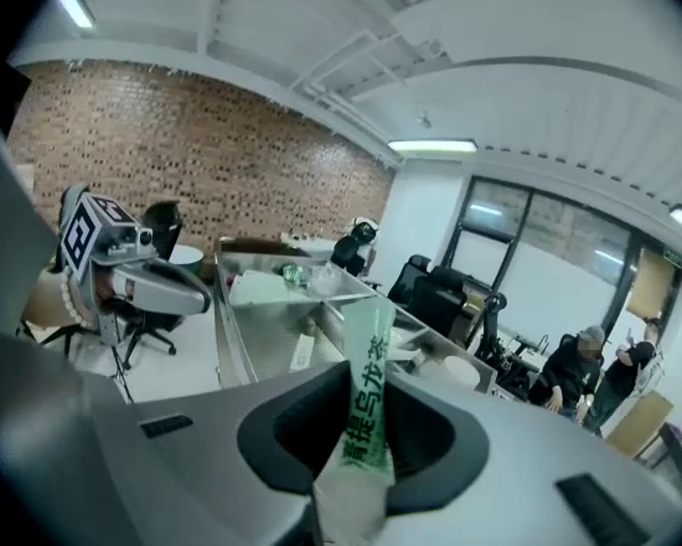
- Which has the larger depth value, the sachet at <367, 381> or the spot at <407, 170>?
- The spot at <407, 170>.
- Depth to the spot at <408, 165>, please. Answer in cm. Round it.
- 293 cm.
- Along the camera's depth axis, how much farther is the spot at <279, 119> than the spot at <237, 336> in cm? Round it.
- 162 cm.
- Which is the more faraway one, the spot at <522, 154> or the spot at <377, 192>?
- The spot at <377, 192>.
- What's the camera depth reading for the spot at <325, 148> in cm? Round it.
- 234 cm.
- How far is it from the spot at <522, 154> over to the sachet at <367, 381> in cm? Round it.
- 299 cm.
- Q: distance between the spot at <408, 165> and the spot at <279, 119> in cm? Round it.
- 223 cm.
